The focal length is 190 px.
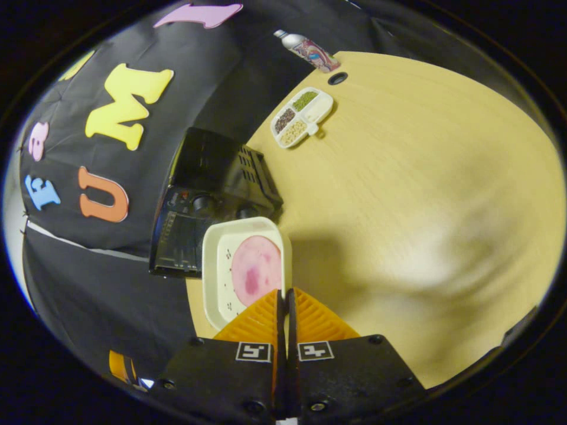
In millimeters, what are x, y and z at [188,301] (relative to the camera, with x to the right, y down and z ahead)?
(-467, 496, 740)

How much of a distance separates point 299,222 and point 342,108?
0.816 feet

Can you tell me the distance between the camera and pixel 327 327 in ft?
0.281

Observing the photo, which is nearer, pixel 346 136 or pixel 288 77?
pixel 346 136

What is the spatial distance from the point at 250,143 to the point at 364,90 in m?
0.365

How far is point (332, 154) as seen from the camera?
27.9cm

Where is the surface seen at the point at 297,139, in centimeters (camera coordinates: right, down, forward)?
(2.7, -15.8, 33.1)

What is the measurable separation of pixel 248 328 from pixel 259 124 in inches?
24.52

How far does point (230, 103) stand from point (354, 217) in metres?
0.528

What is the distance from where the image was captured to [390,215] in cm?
19.5

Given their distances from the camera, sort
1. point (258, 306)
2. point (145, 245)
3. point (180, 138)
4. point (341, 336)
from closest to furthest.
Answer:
point (341, 336) → point (258, 306) → point (180, 138) → point (145, 245)

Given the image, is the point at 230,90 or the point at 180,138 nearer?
the point at 230,90

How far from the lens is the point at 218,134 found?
0.380m

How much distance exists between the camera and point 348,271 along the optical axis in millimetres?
217

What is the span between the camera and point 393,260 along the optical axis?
0.178m

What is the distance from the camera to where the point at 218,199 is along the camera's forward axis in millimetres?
257

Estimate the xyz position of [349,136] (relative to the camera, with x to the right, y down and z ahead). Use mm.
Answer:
(104, -137, 262)

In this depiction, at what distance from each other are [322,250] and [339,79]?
398 mm

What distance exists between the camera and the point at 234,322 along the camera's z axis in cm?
9.2

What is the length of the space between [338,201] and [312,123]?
177 millimetres

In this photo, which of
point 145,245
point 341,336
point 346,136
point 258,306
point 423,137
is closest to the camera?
point 341,336

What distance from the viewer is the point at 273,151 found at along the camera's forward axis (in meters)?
0.406

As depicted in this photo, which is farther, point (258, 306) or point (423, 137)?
point (423, 137)
